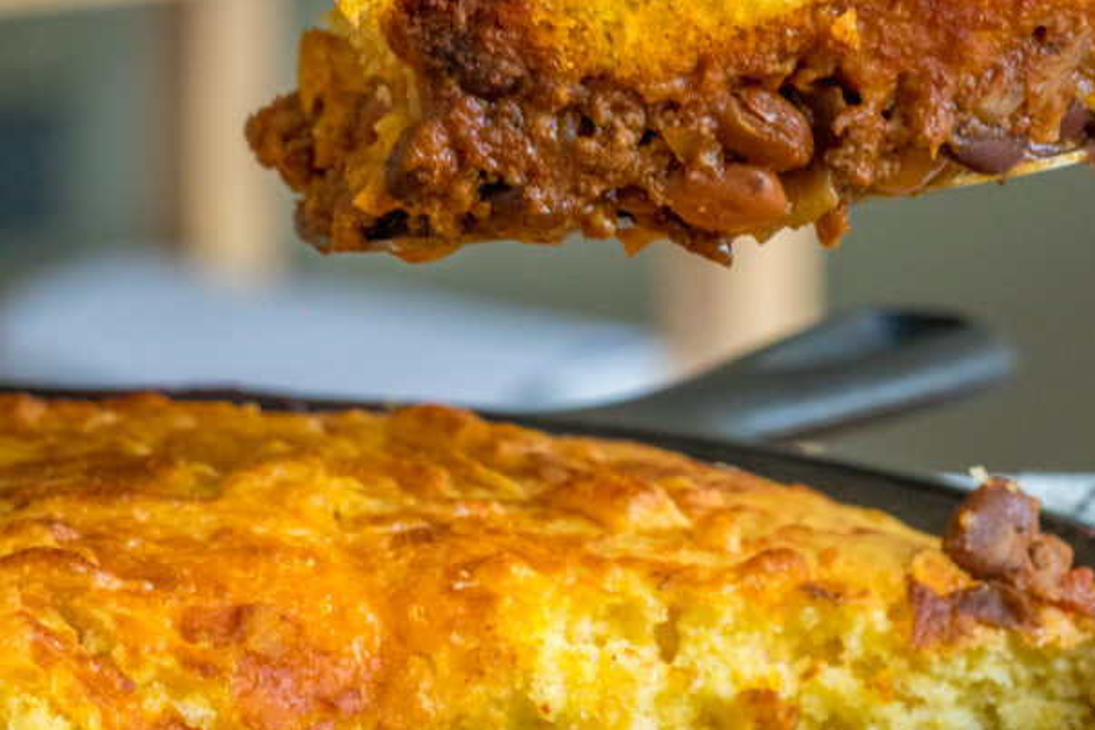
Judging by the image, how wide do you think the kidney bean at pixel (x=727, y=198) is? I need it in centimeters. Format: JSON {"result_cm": 0.7}
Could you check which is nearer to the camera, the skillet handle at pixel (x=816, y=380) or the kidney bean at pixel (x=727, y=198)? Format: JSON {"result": "kidney bean"}
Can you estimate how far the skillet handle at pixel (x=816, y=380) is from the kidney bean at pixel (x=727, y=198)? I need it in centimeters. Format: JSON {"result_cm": 15.9}
